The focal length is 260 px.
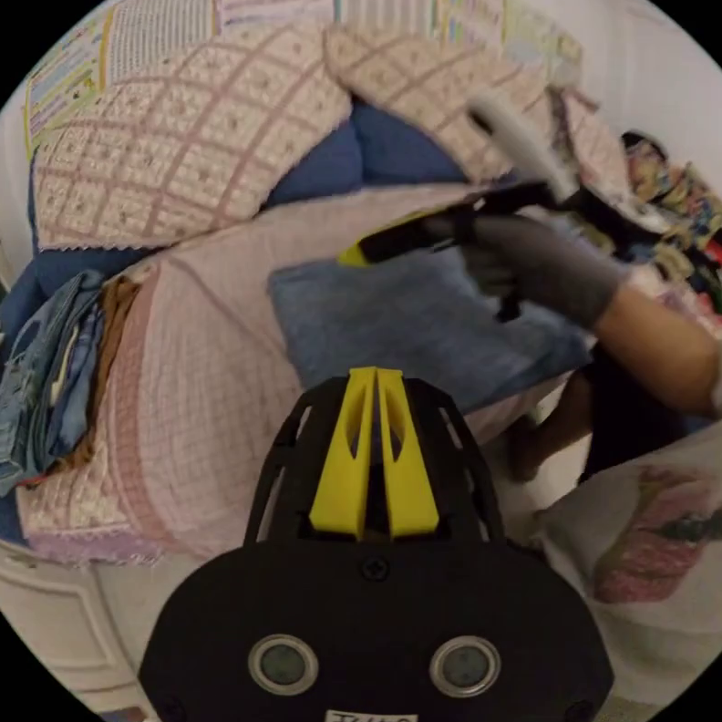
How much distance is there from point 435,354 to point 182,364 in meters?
0.540

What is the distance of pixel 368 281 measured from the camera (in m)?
0.557

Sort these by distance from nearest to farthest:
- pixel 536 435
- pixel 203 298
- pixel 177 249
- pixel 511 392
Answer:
pixel 511 392 < pixel 203 298 < pixel 177 249 < pixel 536 435

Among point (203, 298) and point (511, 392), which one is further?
point (203, 298)

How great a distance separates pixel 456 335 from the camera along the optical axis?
0.497 metres

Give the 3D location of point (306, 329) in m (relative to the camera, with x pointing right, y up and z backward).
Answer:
(-0.107, 0.062, -0.498)

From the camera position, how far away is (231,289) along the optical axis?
0.629m

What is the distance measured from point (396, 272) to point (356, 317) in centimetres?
17.0

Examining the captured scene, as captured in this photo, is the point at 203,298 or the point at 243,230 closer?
the point at 203,298

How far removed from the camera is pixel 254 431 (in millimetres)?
419

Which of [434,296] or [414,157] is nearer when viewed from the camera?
[434,296]

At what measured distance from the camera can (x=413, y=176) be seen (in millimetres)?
1063

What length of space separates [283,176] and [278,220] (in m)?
0.189

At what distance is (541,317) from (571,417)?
0.474m

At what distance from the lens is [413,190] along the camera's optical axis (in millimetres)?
1069

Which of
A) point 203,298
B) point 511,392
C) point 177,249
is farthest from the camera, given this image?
point 177,249

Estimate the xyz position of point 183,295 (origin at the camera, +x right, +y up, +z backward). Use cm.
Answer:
(-51.3, 19.1, -63.3)

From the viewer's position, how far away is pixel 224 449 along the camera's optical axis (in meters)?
0.405

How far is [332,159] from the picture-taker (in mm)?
900

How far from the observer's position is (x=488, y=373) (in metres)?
0.476

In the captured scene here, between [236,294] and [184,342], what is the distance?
0.177 metres

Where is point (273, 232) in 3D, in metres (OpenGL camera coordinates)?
(-0.313, 0.452, -0.817)

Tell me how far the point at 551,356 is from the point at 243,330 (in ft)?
2.339
